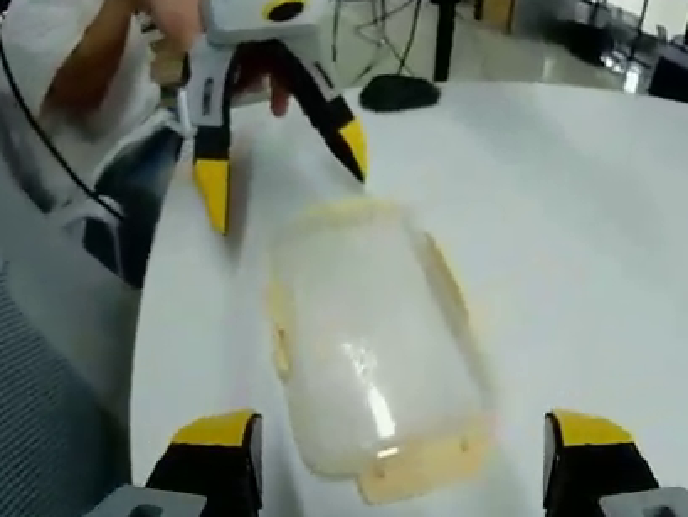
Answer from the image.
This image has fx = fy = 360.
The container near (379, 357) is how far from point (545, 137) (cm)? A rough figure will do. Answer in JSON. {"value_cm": 34}
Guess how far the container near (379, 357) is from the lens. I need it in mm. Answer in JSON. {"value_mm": 195}
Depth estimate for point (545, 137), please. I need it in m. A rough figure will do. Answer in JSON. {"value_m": 0.36}
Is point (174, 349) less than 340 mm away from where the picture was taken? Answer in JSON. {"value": true}
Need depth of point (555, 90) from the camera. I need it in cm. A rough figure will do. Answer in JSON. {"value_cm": 47}
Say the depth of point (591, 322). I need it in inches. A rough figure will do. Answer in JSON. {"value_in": 8}
